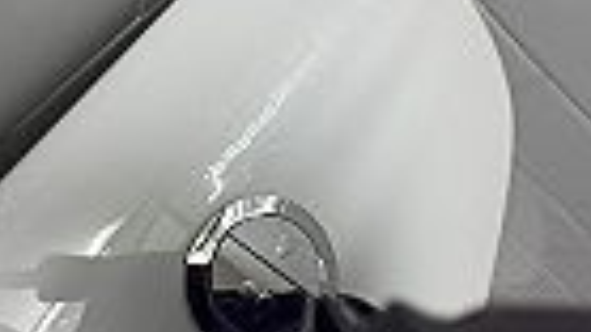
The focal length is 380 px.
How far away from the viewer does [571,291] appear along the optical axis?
0.526 meters

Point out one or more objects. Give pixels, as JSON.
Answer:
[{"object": "flush button", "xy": [261, 266]}]

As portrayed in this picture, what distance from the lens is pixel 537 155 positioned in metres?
0.400

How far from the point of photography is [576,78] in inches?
13.13

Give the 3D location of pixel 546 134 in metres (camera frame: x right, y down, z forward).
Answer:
(0.238, -0.030, 0.380)

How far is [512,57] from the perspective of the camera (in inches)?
13.68

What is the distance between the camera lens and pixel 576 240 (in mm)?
454

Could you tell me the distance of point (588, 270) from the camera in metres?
0.479

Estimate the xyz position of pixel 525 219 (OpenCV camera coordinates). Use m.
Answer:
(0.272, 0.063, 0.471)

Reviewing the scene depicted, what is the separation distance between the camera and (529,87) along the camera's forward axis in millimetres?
357

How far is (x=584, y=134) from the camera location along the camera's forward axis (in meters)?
0.361
